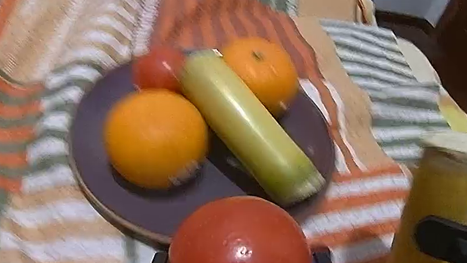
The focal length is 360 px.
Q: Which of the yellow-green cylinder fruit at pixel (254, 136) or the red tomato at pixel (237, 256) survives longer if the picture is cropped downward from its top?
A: The red tomato
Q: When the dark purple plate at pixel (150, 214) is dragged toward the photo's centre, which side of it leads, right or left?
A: Right
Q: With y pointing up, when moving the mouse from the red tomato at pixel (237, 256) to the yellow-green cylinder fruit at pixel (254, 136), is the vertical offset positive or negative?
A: Positive
